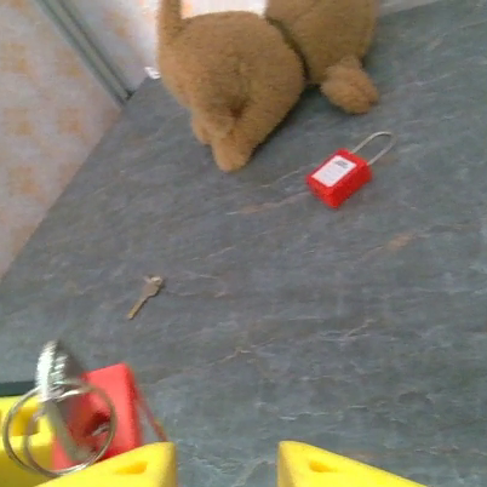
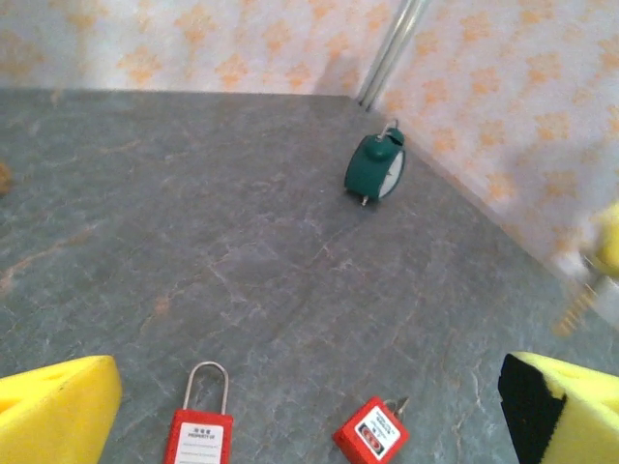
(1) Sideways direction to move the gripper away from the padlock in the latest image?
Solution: right
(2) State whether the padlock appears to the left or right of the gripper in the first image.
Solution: right
